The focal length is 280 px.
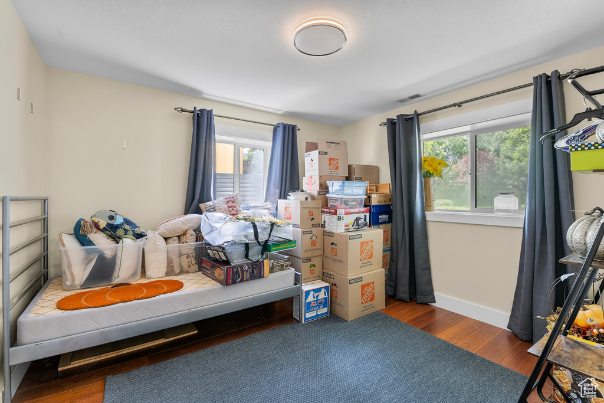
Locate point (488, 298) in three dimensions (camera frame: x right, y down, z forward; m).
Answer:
(1.84, 0.96, 2.74)

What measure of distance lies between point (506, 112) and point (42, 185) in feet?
13.7

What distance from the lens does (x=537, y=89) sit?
230 cm

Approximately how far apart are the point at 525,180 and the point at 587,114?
5.80 ft

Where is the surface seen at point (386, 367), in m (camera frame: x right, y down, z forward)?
(0.61, 1.21, 2.02)

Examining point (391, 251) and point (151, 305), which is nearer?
point (151, 305)

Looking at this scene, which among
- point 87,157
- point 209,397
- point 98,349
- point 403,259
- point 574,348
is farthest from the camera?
point 403,259

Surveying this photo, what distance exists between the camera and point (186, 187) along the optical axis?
10.2ft

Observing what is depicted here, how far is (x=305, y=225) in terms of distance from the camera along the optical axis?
3043 millimetres

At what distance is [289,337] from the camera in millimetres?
2438

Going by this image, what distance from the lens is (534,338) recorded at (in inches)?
90.0

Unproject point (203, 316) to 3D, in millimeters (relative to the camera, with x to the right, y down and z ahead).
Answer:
(-765, 896, 2168)

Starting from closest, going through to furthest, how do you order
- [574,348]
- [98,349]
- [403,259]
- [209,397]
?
[574,348]
[209,397]
[98,349]
[403,259]

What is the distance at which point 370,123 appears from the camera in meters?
3.93

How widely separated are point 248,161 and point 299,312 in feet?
6.59

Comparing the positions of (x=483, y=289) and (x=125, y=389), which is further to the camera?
(x=483, y=289)

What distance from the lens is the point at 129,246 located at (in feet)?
7.42

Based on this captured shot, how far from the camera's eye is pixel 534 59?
2293mm

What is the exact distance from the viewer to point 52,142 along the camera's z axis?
243 cm

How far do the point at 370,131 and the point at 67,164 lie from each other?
346cm

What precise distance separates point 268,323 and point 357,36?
8.43ft

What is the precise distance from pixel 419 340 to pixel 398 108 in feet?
8.66

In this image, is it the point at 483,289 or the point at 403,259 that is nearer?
the point at 483,289
